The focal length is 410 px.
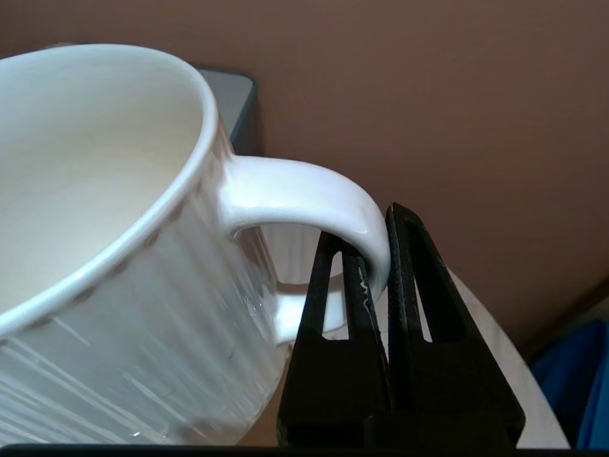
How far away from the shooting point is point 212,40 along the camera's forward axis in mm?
333

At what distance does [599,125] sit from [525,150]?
64mm

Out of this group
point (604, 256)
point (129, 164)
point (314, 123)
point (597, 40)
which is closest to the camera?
point (129, 164)

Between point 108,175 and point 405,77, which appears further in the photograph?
point 405,77

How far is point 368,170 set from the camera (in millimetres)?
416

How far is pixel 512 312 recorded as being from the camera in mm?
589

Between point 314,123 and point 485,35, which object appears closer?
point 485,35

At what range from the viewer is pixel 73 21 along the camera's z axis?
0.337m

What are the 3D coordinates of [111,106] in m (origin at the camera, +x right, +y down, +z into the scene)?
(-0.056, -0.036, 0.125)

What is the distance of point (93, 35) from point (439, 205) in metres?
0.358

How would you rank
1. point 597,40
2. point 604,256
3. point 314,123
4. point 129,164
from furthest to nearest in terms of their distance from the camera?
point 604,256, point 314,123, point 597,40, point 129,164

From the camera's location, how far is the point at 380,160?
0.404 m

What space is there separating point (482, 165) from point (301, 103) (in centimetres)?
18.7

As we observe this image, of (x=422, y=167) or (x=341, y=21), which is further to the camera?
(x=422, y=167)

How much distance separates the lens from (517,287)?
0.542m

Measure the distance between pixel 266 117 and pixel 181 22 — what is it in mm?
101

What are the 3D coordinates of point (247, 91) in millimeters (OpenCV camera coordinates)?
(-47, -115, 349)

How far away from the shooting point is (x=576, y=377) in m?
0.484

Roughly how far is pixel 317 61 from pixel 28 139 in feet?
0.826

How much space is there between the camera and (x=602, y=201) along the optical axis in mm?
401

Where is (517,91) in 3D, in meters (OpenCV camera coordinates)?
(0.179, -0.116, 0.325)

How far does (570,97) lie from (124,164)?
34.9cm

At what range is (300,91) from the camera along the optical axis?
35.7cm
